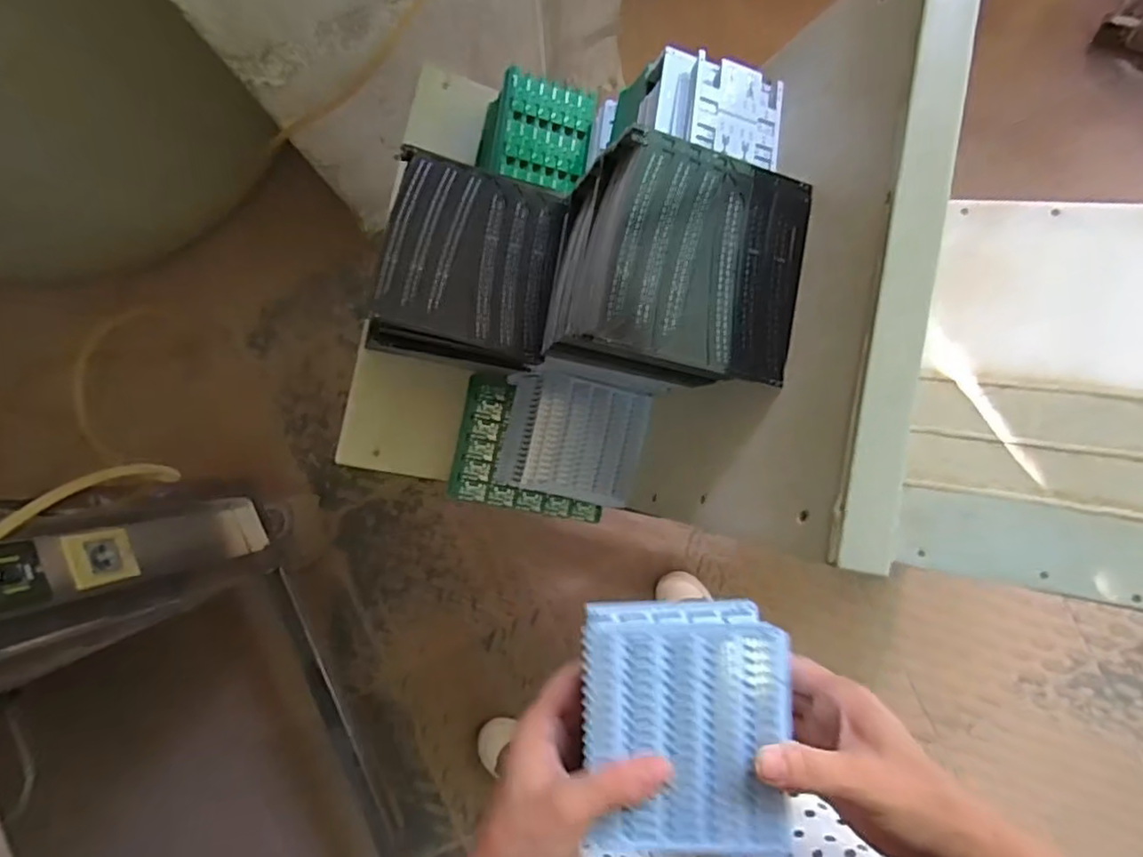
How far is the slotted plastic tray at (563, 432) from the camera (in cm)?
66.7
